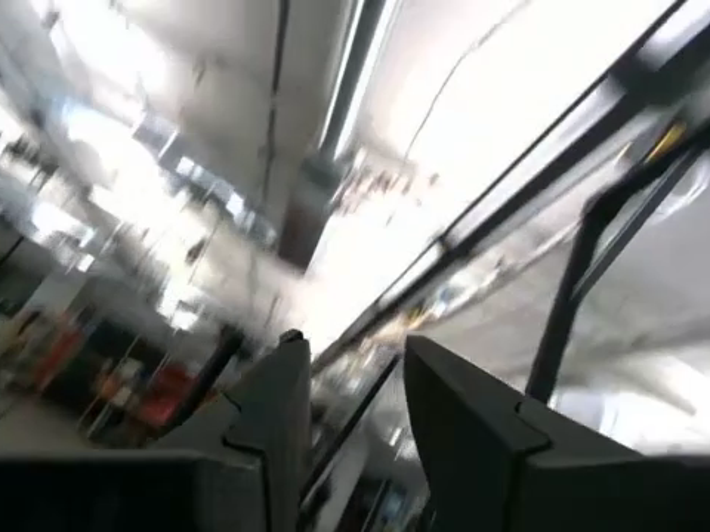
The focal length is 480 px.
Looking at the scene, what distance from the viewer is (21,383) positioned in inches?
151.98

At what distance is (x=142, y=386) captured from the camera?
173.17 inches

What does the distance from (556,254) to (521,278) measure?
0.313 meters

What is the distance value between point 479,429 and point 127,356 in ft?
16.478

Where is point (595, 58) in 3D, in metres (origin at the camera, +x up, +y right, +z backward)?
(0.771, 0.887, -1.847)

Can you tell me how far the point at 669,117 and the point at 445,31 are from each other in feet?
3.257

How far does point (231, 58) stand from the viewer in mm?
2635

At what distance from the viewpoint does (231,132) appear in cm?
320.2

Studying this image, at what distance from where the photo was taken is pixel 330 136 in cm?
274.7

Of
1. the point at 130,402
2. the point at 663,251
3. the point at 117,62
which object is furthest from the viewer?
the point at 130,402

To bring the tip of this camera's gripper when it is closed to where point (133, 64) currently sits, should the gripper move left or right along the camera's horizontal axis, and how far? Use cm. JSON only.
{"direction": "left", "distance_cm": 144.7}

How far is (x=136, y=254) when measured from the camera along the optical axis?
4845mm

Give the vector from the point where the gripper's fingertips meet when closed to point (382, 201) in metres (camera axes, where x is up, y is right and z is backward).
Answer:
(0.441, 0.170, -3.064)

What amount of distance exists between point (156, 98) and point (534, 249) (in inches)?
105.29

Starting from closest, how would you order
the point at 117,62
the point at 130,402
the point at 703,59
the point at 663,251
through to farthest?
the point at 703,59 < the point at 663,251 < the point at 117,62 < the point at 130,402

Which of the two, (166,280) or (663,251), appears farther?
(166,280)

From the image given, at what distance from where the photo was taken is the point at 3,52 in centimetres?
314.9

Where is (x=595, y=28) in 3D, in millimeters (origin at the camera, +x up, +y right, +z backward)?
(838, 843, -1756)

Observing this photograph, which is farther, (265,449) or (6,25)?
(6,25)

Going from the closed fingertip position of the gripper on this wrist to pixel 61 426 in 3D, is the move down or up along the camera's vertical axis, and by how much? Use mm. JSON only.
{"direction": "down", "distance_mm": 1260}

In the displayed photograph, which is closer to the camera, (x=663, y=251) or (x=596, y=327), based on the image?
(x=663, y=251)

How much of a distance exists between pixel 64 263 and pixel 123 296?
0.653 metres

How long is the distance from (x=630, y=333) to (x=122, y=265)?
15.010 ft

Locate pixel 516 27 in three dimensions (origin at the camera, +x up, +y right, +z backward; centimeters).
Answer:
(90.8, 61.1, -187.1)

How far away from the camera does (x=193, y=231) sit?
173.32 inches

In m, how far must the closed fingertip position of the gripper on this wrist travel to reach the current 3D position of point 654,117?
1.557

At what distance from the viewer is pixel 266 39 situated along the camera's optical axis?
2412 millimetres
